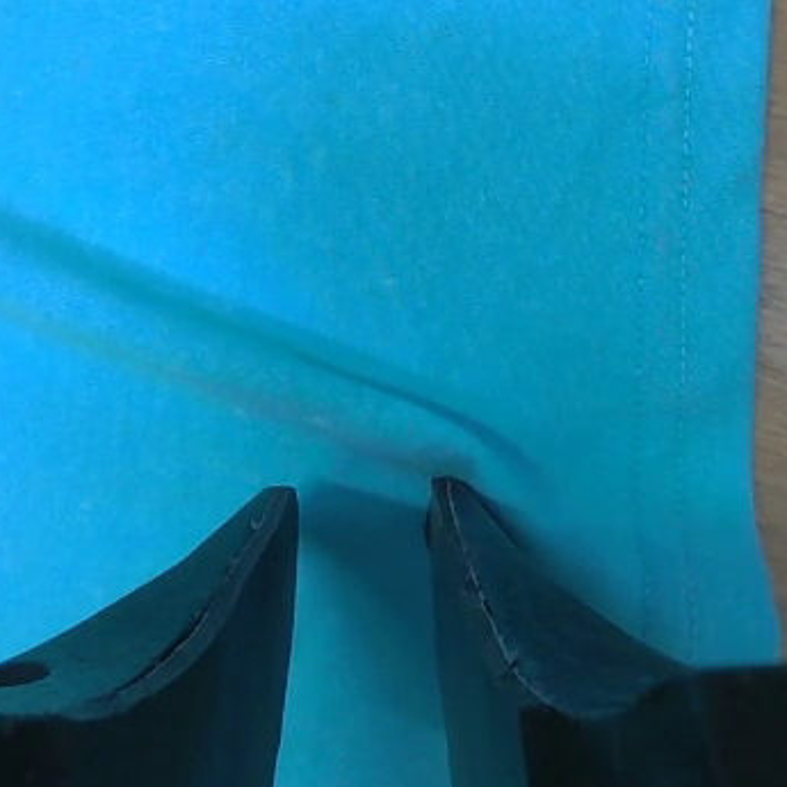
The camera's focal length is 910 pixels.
<question>Measured only along the gripper's pointing direction, how far away from the fingertips is the cloth seen at 117,179 (inches)?</question>
<answer>1.8 inches</answer>
<question>Find the left/right offset of the cloth seen at 117,179 relative to the tips of the gripper. In inches, please.</question>
<answer>left: 1.7 inches</answer>
